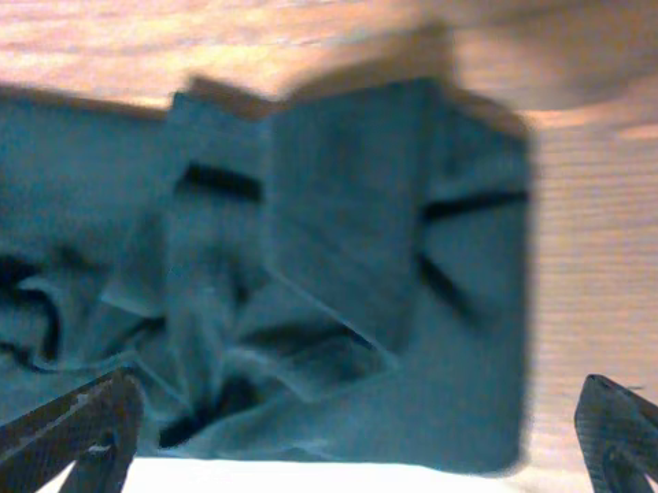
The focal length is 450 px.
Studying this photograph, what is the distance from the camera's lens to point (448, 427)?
0.205 metres

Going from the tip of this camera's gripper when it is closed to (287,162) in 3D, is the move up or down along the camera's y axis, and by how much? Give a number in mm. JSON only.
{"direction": "up", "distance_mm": 69}

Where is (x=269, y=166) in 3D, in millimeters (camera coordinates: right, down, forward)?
(-24, -33, 186)

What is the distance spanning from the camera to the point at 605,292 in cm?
19.1

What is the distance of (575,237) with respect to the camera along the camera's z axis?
0.188 metres

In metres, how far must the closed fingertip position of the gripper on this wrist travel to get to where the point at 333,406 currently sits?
0.118

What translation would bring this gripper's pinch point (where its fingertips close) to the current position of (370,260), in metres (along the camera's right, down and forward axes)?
(0.011, -0.028, 0.092)

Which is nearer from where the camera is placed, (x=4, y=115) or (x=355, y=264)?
(x=355, y=264)

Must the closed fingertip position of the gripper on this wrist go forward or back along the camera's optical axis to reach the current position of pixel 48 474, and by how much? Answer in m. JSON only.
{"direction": "back", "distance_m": 0.023}

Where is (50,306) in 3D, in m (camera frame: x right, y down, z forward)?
(-0.135, 0.029, 0.225)

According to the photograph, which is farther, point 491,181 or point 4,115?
point 4,115

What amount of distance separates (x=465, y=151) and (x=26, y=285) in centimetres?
21.9

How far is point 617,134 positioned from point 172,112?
0.643 ft

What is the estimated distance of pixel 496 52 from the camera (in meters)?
0.177

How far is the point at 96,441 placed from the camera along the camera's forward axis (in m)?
0.084

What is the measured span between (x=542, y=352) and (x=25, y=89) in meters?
0.280

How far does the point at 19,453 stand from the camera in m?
0.069

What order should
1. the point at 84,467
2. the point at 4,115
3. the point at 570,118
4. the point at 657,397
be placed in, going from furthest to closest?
the point at 4,115 > the point at 657,397 > the point at 570,118 > the point at 84,467

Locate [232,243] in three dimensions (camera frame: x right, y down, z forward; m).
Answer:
(-0.043, -0.002, 0.205)

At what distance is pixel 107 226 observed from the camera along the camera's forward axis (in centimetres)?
23.0

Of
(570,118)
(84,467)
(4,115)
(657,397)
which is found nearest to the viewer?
(84,467)

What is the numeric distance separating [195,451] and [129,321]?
0.072 m

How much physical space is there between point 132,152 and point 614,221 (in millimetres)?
224

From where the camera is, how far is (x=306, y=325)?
200 mm

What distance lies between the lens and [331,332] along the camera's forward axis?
19.8 cm

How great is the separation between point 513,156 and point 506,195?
0.65 inches

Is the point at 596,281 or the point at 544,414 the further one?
the point at 544,414
